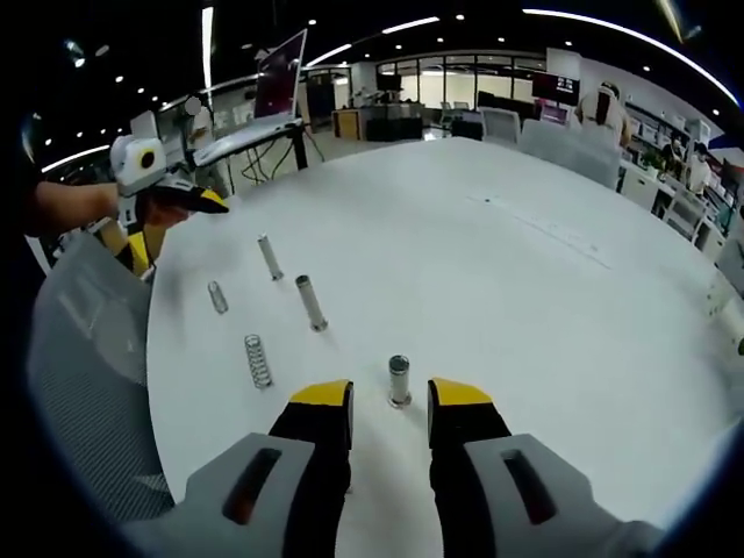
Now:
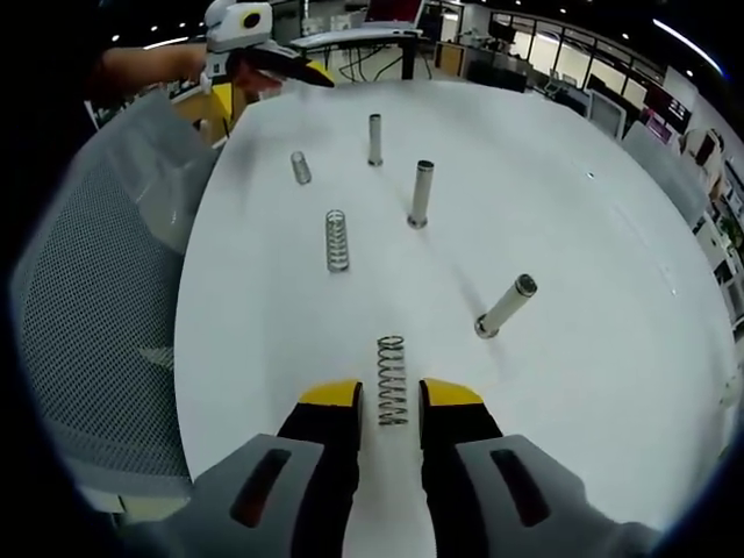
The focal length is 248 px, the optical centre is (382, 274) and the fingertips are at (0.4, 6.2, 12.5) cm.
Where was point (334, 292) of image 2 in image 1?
[264, 403]
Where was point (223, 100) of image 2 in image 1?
[138, 249]
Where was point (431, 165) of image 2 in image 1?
[308, 279]
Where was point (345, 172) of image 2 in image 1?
[254, 292]
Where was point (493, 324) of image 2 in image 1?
[402, 394]
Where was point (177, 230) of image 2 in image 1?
[134, 361]
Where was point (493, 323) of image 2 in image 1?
[401, 393]
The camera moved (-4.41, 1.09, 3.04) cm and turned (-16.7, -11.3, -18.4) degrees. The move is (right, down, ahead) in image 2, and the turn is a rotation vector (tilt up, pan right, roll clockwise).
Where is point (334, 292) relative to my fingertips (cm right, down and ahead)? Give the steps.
Match in image 1: (264, 403)
Lens distortion: too large to triangulate
Depth by eye: about 16.5 cm
Right of the camera = (x - centre x) * depth / focal length = (334 - 382) * 16.5 / 248 = -3.2 cm
Down from the camera = (y - centre y) * depth / focal length = (292 - 274) * 16.5 / 248 = 1.2 cm
Offset = (right, down, depth) - fingertips = (-3.2, 1.2, 16.5) - (0.4, 6.2, 12.5) = (-3.6, -5.0, 4.0) cm
Between the fingers? no
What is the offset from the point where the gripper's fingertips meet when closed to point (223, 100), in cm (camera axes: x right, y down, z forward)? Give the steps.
Match in image 1: (138, 249)
Lens distortion: too large to triangulate
Depth by eye: about 14.9 cm
Right of the camera: about -14.6 cm
Down from the camera: about -16.1 cm
Offset = (right, down, depth) - fingertips = (-14.6, -16.1, 14.9) - (0.4, 6.2, 12.5) = (-15.0, -22.3, 2.4) cm
Between the fingers? no
